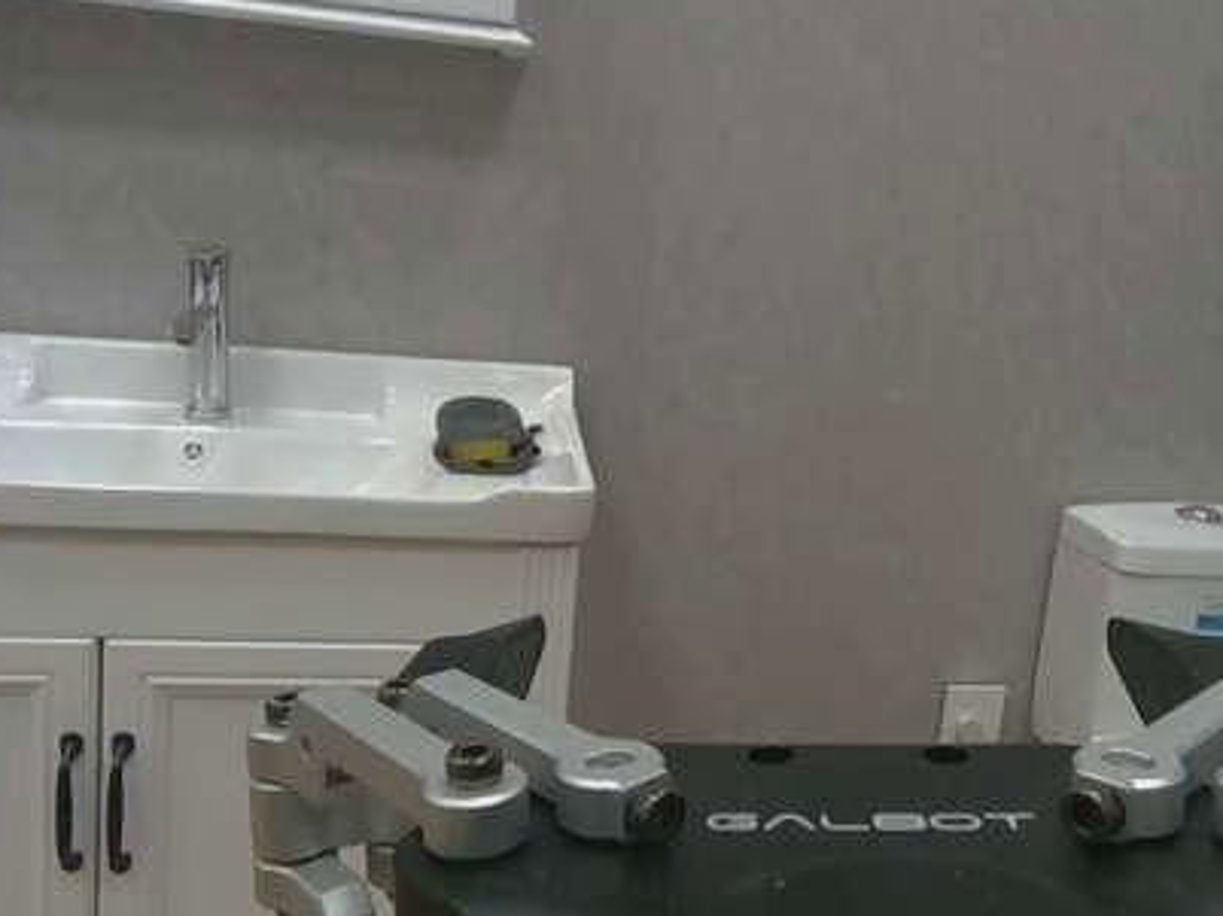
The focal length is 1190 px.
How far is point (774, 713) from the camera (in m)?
1.613
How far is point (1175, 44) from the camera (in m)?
1.575
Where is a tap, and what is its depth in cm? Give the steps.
Position in the image: (208, 330)
Endpoints: (208, 248), (208, 421)
Size in the image = 421 - 248 = 173 px
Actual size ≈ 19.3 cm
Distance = focal length * actual size / size in the image = 1190 * 19.3 / 173 = 132.8 cm
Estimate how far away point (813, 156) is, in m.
1.497
